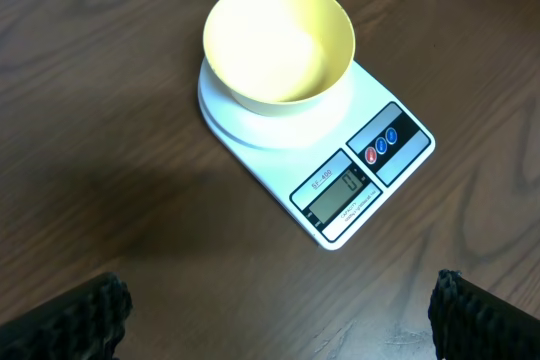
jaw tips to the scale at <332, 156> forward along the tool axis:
202 mm
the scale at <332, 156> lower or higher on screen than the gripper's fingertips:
higher
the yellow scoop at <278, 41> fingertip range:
258 mm
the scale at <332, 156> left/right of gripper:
right
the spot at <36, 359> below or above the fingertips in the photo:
below
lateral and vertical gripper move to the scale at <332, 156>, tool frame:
45 mm right, 37 mm down
